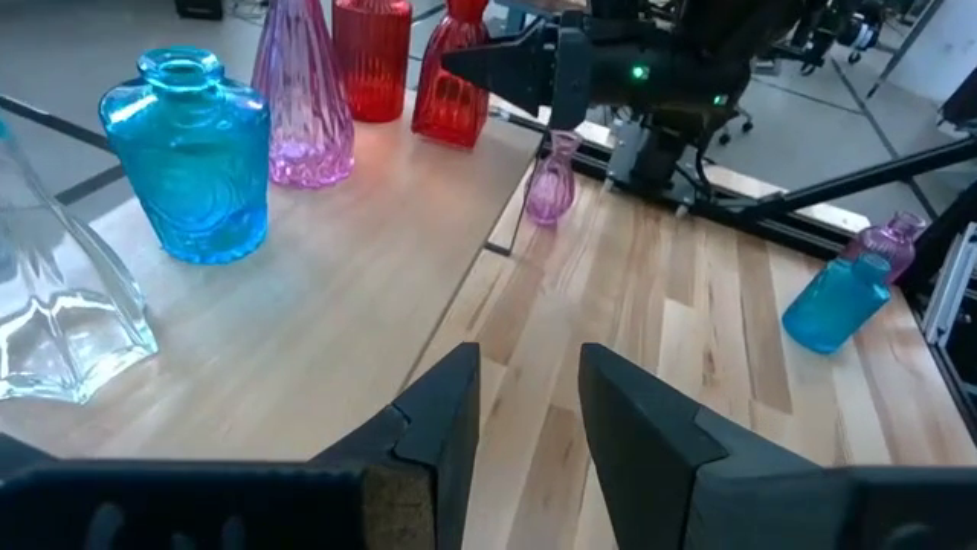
Looking down from my wrist, is the red vase @ x=374, y=75 off to my left?
Answer: Yes.
